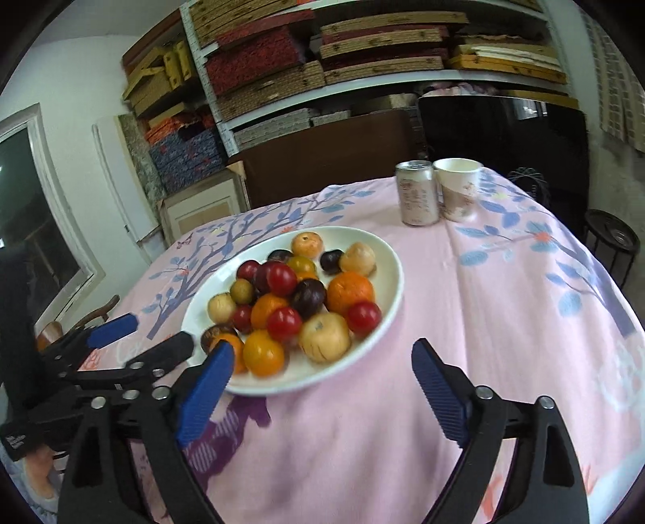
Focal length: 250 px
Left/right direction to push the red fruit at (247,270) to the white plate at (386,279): right.
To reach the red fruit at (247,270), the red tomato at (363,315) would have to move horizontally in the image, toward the left.
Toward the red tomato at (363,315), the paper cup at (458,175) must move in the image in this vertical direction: down.
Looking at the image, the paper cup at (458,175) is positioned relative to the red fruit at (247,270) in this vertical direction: up.
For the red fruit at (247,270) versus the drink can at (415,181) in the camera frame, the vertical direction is down.
